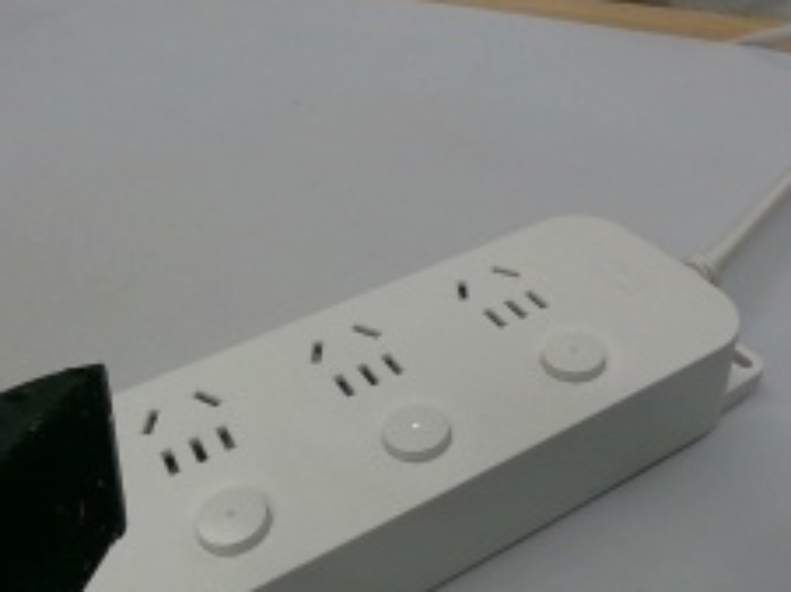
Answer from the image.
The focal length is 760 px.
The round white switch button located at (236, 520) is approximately fourteen millimetres in width.
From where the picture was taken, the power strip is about one hundred fifty-seven millimetres away.
